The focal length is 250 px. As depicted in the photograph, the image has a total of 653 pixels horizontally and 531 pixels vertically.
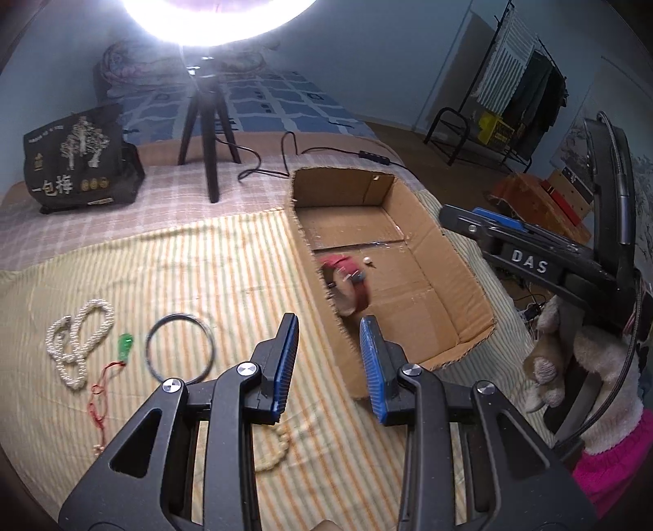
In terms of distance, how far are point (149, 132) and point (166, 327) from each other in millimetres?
505

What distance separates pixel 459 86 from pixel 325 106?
1736 millimetres

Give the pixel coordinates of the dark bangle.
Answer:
(180, 346)

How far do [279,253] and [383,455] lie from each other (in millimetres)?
243

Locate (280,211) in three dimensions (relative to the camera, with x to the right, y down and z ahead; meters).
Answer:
(-0.065, -0.064, 0.336)

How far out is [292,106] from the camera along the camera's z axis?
70.2cm

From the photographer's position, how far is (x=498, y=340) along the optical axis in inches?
11.42

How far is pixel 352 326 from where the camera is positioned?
0.249 m

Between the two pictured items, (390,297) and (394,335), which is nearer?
(394,335)

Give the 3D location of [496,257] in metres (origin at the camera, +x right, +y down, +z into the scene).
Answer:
(0.092, 0.000, 0.115)

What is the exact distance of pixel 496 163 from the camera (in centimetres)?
227.3

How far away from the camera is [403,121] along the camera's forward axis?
6.026ft

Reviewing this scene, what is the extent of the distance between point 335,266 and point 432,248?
156 millimetres

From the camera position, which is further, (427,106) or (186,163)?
(427,106)

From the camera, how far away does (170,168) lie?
0.347 metres

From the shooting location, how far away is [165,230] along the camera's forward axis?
0.845 ft

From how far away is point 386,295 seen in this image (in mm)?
285

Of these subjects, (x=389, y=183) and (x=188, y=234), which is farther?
(x=389, y=183)
